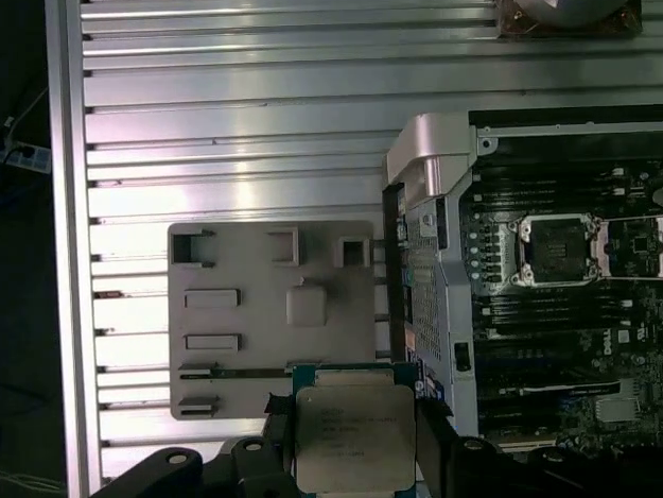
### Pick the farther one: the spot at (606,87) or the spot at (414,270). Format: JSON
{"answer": "spot at (606,87)"}

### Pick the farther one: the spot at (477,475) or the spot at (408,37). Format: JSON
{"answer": "spot at (408,37)"}

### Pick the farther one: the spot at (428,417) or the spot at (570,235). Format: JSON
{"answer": "spot at (570,235)"}

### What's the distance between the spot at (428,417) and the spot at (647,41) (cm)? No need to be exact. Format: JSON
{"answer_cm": 55}

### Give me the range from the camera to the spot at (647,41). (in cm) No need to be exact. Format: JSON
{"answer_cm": 47}

